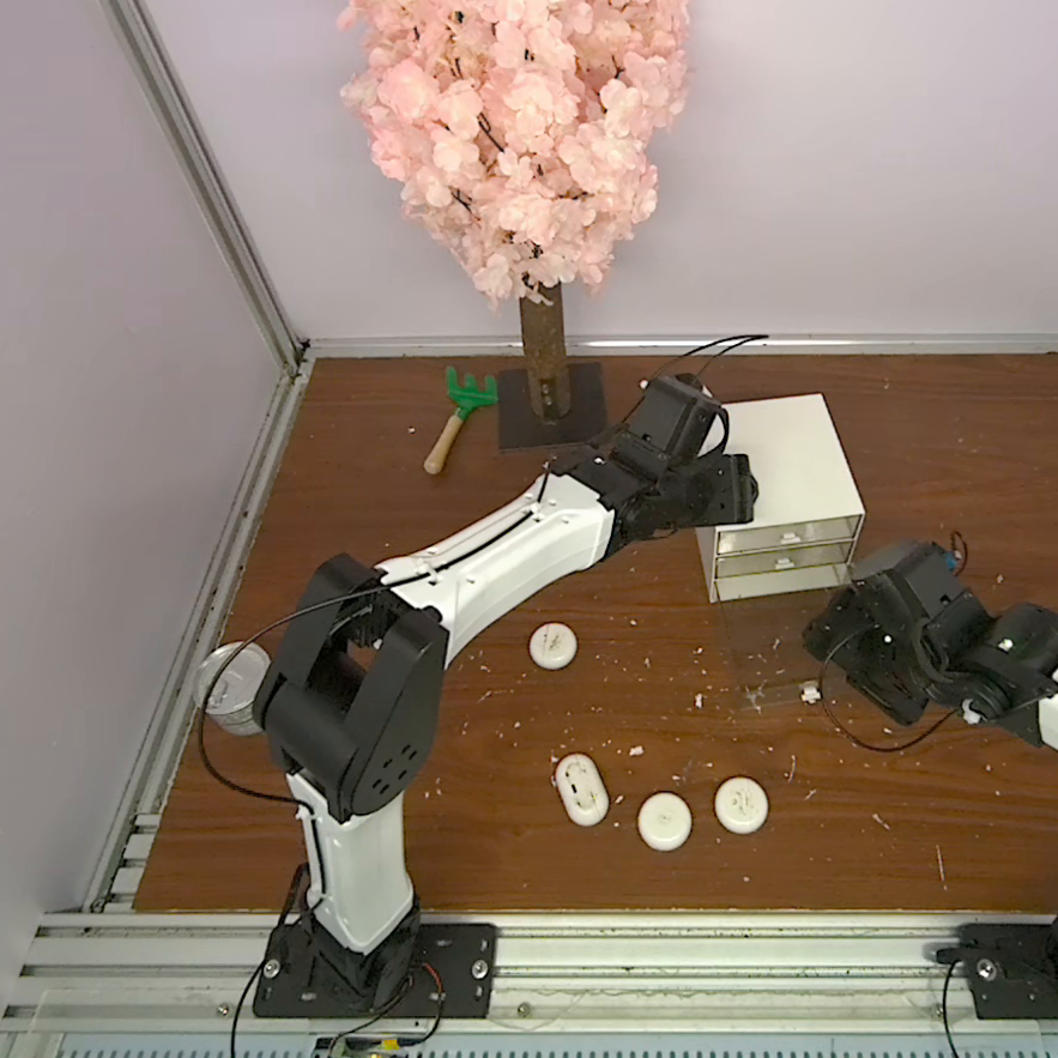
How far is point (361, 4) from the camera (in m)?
0.710
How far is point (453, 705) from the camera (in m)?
0.909
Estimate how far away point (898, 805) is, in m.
0.841
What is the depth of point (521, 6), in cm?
64.1
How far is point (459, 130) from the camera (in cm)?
72.6
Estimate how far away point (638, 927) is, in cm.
78.3
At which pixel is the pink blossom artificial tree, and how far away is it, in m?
(518, 70), 0.666 m
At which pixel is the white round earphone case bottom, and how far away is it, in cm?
(665, 820), 81.2 cm
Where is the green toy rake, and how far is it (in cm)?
(466, 397), 118.6 cm
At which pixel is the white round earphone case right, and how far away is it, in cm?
(742, 799), 82.0 cm
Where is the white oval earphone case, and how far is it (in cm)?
(584, 789), 83.0 cm
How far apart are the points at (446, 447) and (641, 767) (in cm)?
47.4
